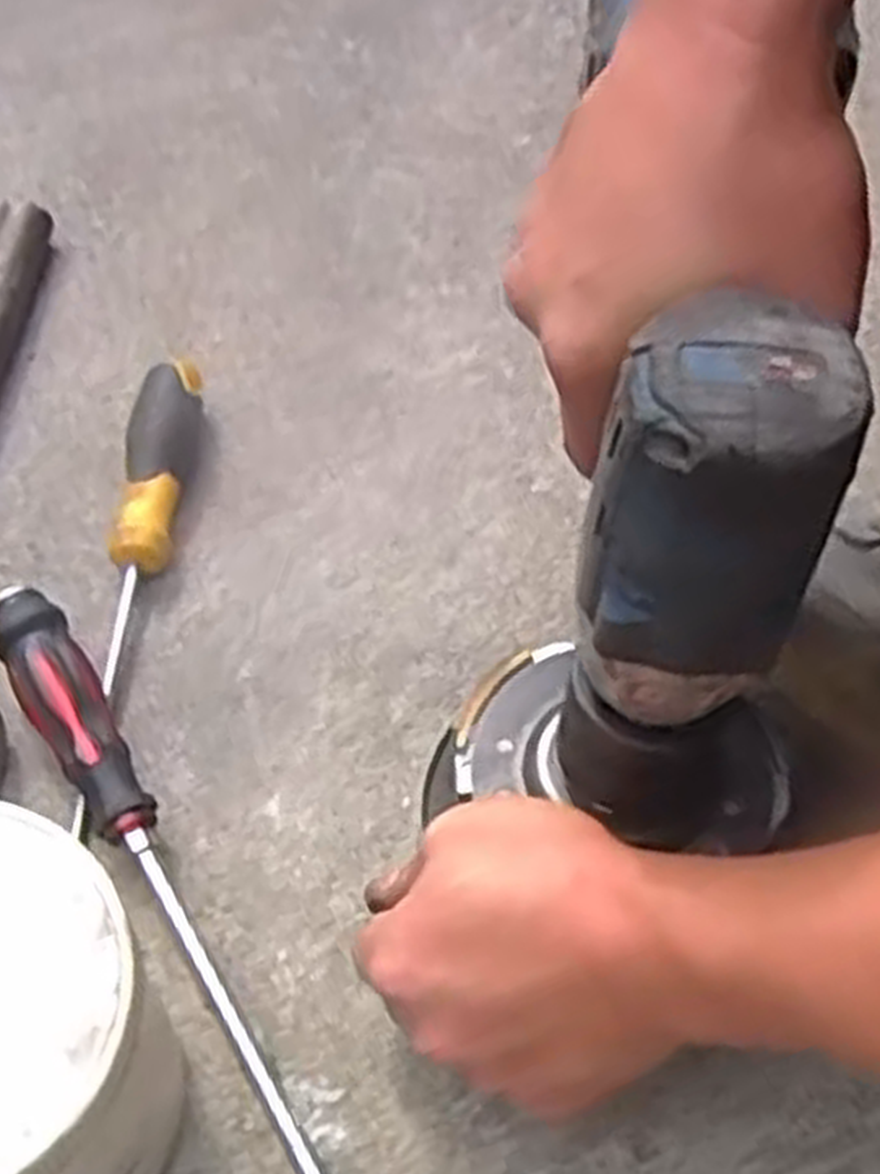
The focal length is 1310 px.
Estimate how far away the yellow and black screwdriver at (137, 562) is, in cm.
56.9
